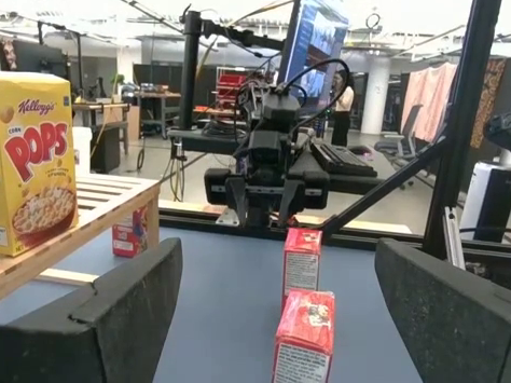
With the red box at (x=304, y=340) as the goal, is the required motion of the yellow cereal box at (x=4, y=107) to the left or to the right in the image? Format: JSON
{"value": "right"}
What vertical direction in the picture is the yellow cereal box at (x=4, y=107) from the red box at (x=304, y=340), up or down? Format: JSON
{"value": "up"}
